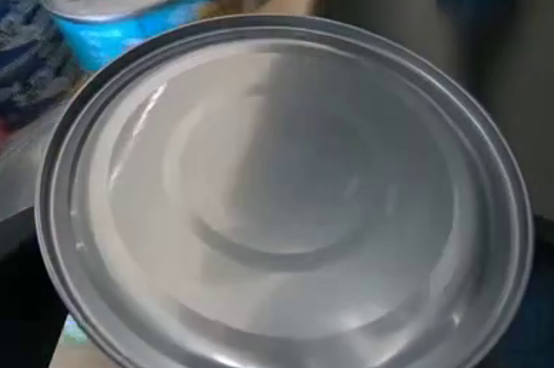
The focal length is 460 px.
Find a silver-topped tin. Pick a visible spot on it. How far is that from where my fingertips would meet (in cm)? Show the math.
Where the fingertips would meet: at (271, 206), depth: about 11.0 cm
Silver-topped tin: at (281, 193), depth: about 8.3 cm
Ahead = object depth - fingertip depth = 8.3 - 11.0 = -2.7 cm
Right of the fingertips: about -0.1 cm
Down from the fingertips: about -0.7 cm
Total distance = sqrt(ahead^2 + right^2 + down^2) = sqrt((-2.7)^2 + (-0.1)^2 + (-0.7)^2) = 2.8 cm
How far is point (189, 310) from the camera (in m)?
0.07
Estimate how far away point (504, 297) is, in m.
0.07
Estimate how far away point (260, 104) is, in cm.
9.0
